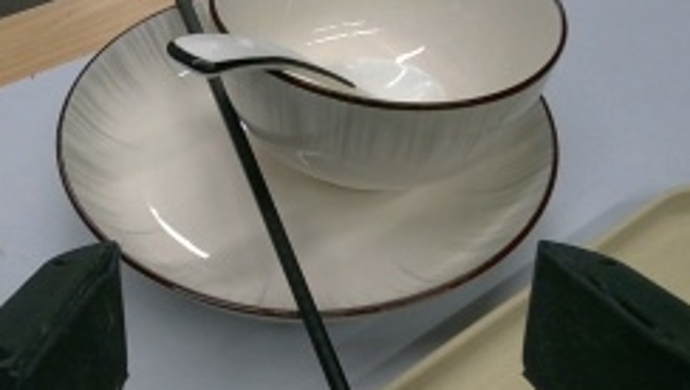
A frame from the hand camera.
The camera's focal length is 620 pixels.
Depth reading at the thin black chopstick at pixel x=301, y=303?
16.6 centimeters
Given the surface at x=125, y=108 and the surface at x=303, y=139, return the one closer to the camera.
The surface at x=303, y=139
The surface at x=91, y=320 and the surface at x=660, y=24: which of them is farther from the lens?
The surface at x=660, y=24
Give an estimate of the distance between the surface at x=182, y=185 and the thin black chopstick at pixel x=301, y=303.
9.0 centimeters
